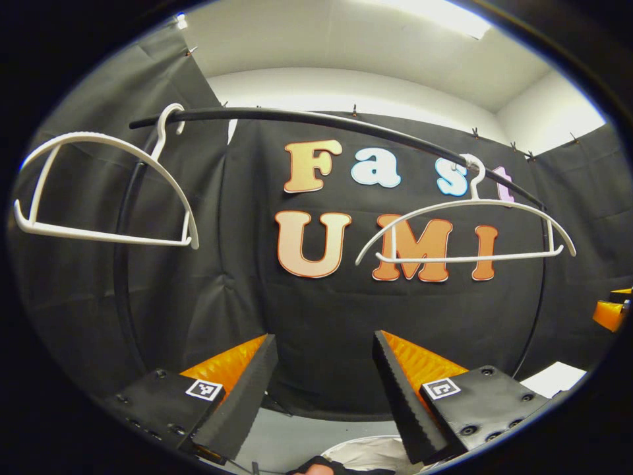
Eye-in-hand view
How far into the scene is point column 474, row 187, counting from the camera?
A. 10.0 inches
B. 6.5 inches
A. 10.0 inches
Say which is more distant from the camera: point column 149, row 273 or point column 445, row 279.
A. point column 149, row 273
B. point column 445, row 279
B. point column 445, row 279
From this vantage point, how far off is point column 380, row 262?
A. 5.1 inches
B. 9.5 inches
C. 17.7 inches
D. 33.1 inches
D. 33.1 inches
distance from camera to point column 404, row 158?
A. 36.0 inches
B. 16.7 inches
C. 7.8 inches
A. 36.0 inches
